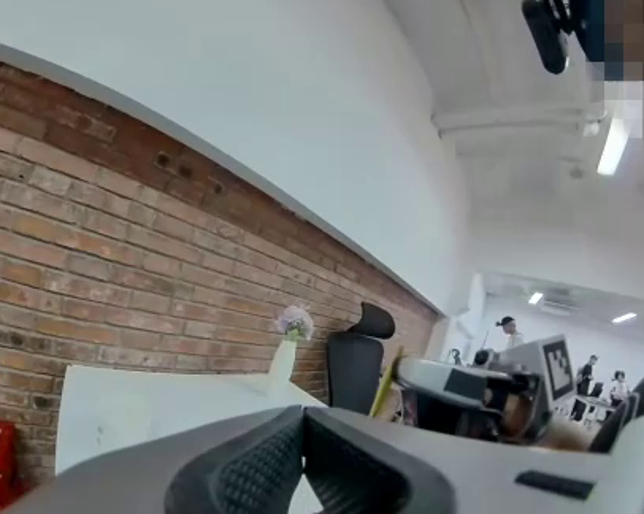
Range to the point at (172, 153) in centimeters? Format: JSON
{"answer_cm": 62.4}
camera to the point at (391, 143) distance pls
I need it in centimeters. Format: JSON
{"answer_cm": 131.9}
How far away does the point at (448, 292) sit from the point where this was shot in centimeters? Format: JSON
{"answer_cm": 264.5}
